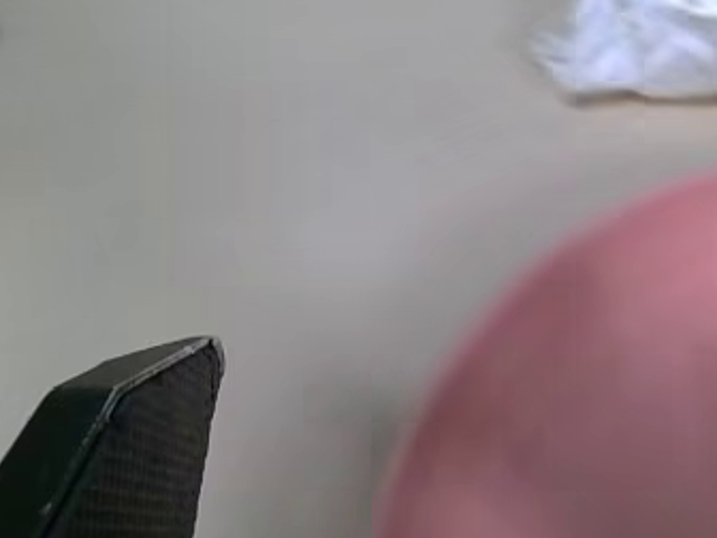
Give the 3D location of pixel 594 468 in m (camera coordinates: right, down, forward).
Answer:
(0.039, 0.033, 0.136)

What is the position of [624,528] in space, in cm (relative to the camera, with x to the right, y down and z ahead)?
(4.3, 4.2, 13.0)

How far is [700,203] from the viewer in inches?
5.95

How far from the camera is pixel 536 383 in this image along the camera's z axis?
13.9 centimetres

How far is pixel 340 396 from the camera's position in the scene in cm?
15.5

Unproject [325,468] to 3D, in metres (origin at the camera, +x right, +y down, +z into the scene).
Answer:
(-0.005, 0.034, 0.144)

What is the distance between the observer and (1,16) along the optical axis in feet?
0.824

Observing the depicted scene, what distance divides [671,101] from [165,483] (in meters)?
0.171

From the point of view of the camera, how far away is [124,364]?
0.282ft

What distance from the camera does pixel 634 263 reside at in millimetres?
150

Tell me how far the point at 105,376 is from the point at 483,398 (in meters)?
0.070

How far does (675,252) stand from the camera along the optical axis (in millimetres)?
153

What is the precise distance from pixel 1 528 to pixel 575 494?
0.096 m

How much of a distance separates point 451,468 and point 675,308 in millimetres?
55

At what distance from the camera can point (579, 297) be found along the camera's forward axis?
14.5cm

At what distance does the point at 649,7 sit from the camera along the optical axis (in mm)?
192
